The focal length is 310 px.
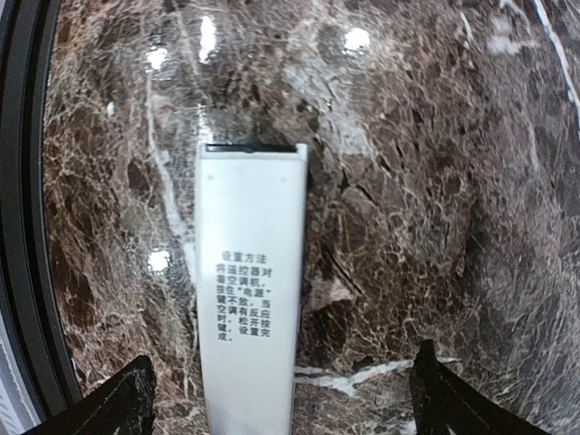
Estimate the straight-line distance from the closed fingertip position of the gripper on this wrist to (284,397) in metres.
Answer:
0.010

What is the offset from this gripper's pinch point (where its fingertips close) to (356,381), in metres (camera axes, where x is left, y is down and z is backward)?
(-0.029, 0.012, -0.014)

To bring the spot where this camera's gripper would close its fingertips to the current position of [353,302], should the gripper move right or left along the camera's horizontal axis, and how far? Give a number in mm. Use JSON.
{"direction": "right", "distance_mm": 25}

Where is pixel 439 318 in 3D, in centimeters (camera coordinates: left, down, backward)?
(-5.9, 3.7, -10.1)

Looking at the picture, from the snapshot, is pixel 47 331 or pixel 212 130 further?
pixel 47 331

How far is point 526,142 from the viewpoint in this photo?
0.291ft

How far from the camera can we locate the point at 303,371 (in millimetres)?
109

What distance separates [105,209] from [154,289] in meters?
0.037

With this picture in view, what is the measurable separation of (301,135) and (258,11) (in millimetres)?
49

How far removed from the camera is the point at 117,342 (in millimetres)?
117

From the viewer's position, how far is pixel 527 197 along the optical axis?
3.59 inches

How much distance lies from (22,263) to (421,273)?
18.3 centimetres

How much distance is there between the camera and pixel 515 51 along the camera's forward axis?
0.276 ft

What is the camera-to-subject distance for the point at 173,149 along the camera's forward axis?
10.3cm

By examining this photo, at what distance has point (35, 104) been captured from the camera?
0.108 meters

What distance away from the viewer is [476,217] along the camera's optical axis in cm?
9.5

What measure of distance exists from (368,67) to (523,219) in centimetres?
8.0

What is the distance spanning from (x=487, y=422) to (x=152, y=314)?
11.8cm

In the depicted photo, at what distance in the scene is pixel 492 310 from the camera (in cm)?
9.8

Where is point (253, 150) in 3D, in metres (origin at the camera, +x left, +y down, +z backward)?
(0.007, -0.017, -0.077)

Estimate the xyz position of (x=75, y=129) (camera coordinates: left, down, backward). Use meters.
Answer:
(0.086, -0.037, -0.107)

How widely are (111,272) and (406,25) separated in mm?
146

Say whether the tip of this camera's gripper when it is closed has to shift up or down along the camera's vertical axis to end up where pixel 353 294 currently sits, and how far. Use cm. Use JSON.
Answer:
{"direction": "up", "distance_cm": 2.5}

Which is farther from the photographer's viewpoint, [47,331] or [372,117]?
[47,331]
